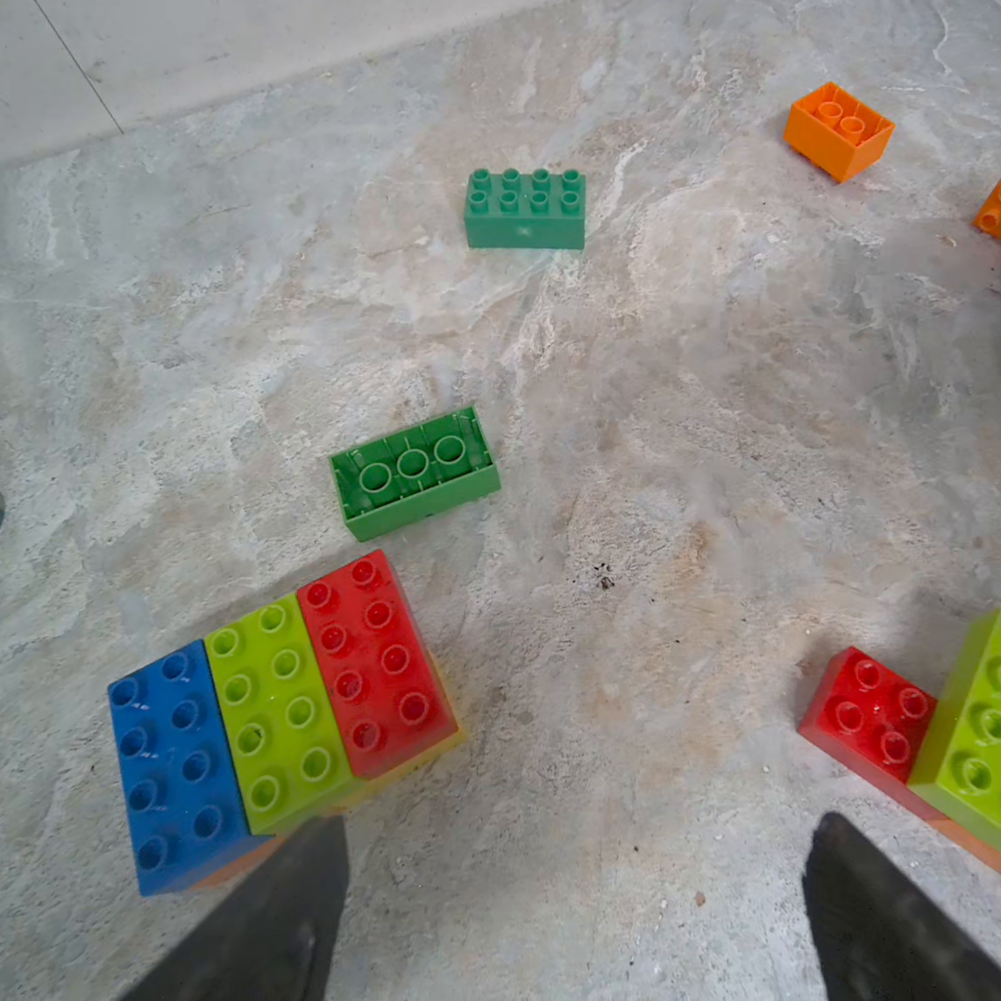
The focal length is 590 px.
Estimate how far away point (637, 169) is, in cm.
33.9
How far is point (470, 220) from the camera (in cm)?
30.3
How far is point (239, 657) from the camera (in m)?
0.190
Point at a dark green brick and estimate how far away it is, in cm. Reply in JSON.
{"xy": [521, 209], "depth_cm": 30.1}
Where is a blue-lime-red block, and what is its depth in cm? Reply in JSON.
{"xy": [187, 819], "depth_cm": 17.0}
